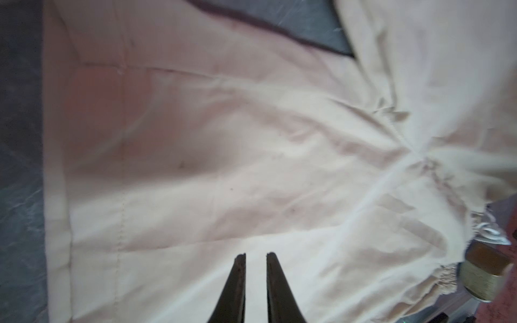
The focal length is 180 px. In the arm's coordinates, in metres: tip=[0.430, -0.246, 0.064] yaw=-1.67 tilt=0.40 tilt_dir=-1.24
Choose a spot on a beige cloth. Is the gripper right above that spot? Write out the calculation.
Beige cloth: at (229, 140)
Going straight down, the gripper lands at: (232, 214)
Error right in the picture ≈ 0.000 m
Error up in the picture ≈ 0.052 m
Picture right, in the arm's axes = (cos(yaw), sin(yaw)) = (cos(-1.67), sin(-1.67)) = (-0.099, -0.995)
Picture up, in the arm's axes = (-sin(yaw), cos(yaw)) = (0.995, -0.099)
Move = error right × picture right + error up × picture up = 0.000 × (-0.099, -0.995) + 0.052 × (0.995, -0.099) = (0.052, -0.005) m
Goal = tip + move = (0.430, -0.246) + (0.052, -0.005) = (0.482, -0.251) m
Length of the move = √(0.052² + (-0.005)²) = 0.052 m
Lined up (within 0.02 m)? 0.052 ≥ 0.02, so no
